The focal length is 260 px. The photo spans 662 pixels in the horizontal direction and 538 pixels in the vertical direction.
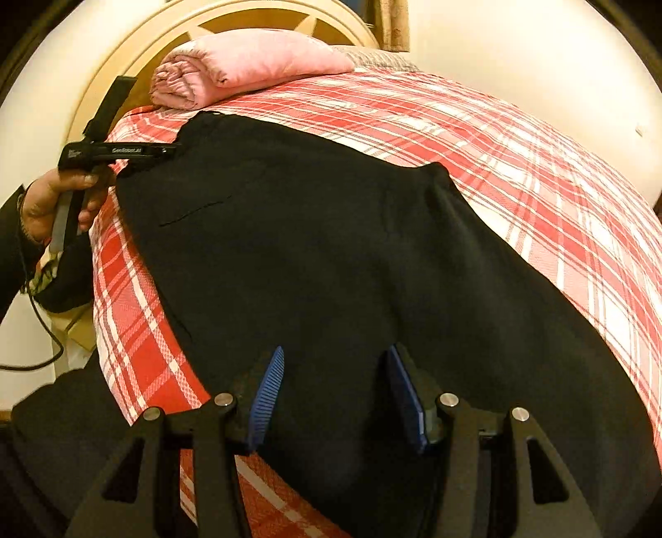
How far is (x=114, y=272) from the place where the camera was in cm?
17.7

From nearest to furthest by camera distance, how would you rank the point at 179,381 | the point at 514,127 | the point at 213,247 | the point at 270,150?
the point at 179,381 < the point at 213,247 < the point at 270,150 < the point at 514,127

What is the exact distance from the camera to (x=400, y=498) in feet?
0.262

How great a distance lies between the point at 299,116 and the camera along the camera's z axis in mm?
331

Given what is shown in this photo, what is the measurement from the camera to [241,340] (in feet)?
0.407

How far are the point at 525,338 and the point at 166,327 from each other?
221mm

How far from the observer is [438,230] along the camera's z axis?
0.495 ft

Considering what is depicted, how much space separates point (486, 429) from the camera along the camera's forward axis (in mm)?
61

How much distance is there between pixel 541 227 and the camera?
188mm

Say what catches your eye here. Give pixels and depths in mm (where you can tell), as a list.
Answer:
- pink blanket (248,62)
- pants (331,257): 144 mm

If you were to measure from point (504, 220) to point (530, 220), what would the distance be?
42 mm

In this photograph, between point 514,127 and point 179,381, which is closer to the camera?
point 179,381

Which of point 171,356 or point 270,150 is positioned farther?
point 270,150

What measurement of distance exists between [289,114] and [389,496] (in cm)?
46.0

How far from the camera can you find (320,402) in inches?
4.15

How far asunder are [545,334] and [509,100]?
2.061 metres

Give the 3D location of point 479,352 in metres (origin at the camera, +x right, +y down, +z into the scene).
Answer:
(0.073, 0.034, 0.108)

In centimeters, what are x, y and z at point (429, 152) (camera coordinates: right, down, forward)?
(11.5, -15.7, 25.7)
